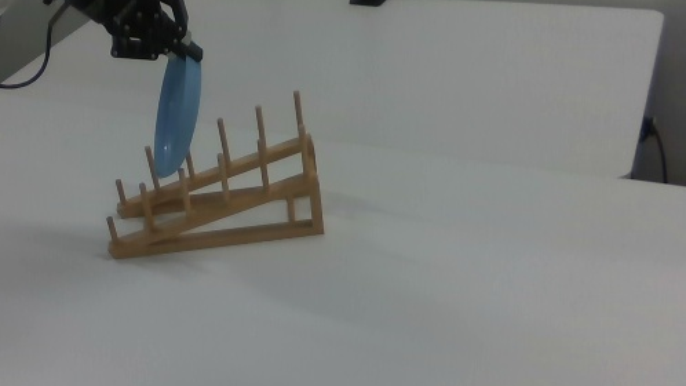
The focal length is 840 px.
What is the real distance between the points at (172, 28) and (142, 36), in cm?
4.0
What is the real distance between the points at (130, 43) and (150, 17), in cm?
6.6
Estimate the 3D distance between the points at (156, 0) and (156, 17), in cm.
2.1
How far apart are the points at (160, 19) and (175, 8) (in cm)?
2.9
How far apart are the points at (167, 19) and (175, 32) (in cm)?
1.8
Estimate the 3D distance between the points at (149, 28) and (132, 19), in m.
0.023
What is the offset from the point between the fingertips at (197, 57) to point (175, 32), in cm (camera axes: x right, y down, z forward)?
-2.5, -2.6, -3.6
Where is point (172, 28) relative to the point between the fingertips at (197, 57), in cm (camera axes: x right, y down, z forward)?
-2.9, -3.2, -2.8
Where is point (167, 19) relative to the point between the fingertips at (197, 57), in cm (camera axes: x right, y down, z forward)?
-3.5, -4.1, -3.5
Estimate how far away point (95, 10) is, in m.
0.976
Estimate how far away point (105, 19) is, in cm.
98.6
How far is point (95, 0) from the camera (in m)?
0.967
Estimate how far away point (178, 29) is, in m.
1.023
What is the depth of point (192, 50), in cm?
105.0
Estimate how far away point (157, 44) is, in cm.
103.9
